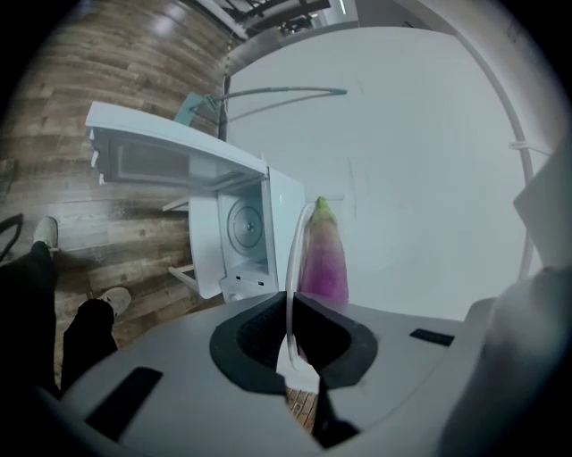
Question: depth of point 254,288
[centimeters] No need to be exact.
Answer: 40 centimeters

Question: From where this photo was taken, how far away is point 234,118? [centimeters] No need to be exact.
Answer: 82 centimeters

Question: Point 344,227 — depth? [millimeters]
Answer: 587 millimeters

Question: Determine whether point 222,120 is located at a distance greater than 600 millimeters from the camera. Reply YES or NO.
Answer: YES

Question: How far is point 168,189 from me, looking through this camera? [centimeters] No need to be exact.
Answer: 61 centimeters

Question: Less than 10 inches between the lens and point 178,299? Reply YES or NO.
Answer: NO

